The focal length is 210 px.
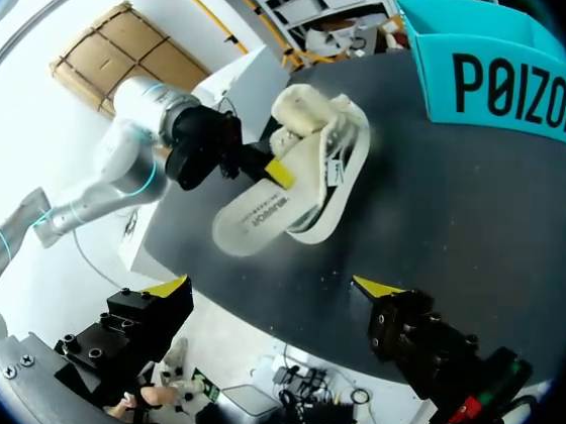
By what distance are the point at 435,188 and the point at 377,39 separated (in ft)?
5.64

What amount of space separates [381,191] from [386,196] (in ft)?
0.04

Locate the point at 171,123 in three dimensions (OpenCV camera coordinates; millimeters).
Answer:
(-162, -129, 262)

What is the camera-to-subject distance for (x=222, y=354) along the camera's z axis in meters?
1.08

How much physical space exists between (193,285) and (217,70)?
70.51 inches

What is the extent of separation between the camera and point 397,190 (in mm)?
264

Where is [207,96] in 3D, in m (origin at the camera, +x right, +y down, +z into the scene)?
(-0.297, -0.464, 0.727)

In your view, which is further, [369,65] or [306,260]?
[369,65]

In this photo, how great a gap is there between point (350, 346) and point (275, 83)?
62.6 centimetres

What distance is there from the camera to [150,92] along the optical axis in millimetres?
254

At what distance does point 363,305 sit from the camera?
8.9 cm

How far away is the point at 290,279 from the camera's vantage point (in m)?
0.29

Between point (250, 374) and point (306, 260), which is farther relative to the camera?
point (250, 374)

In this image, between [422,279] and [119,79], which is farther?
[119,79]

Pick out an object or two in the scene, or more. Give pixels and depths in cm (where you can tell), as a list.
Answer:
- teal box wall (513, 83)
- sneaker (331, 153): 26.5 cm

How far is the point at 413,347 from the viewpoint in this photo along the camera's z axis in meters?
0.05

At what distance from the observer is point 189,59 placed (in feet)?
4.15

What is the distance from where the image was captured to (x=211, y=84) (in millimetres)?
686
